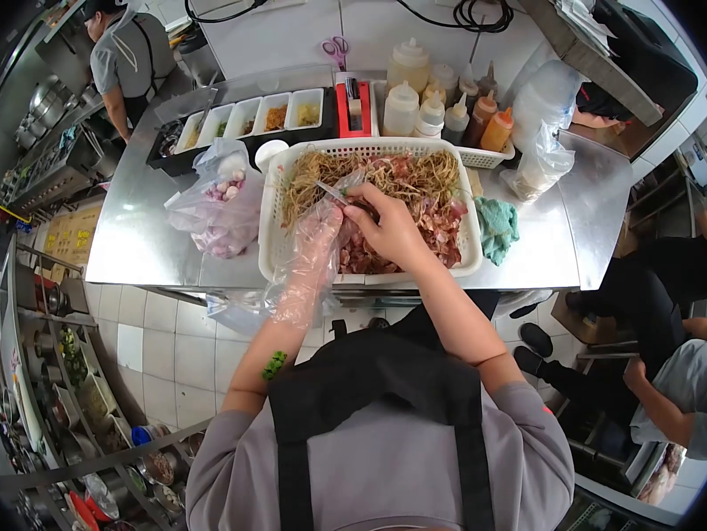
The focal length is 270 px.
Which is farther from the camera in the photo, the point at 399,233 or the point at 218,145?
the point at 218,145

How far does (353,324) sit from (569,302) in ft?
3.923

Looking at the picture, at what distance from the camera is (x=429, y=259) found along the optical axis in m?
0.327

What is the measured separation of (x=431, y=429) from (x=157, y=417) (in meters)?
1.783

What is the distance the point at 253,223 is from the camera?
493 mm

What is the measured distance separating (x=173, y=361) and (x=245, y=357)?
1313mm

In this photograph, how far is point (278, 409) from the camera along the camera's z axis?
0.773 feet

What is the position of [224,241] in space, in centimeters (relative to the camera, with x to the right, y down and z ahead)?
(-24.9, -4.7, 48.3)

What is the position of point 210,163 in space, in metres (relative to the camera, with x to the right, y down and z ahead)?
(-0.278, -0.200, 0.451)

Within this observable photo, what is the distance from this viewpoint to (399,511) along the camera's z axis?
0.138 meters

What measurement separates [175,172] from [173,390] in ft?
4.158

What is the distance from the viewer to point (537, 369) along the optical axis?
1.052m

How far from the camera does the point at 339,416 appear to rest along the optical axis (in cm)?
22.5

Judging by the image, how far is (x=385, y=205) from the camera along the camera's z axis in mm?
310

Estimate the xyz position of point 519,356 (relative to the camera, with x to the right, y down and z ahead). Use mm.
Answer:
(823, 438, 1100)

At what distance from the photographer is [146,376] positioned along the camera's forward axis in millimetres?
1204

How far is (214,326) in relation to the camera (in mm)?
1279

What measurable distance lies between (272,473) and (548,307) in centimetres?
149.4

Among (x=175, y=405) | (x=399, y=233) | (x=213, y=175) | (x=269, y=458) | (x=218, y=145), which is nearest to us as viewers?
(x=269, y=458)

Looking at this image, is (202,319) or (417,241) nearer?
(417,241)

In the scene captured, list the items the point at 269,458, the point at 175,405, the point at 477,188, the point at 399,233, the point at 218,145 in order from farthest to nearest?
the point at 175,405, the point at 477,188, the point at 218,145, the point at 399,233, the point at 269,458

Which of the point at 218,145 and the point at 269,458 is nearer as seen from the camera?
the point at 269,458

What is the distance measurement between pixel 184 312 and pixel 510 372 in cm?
151.9
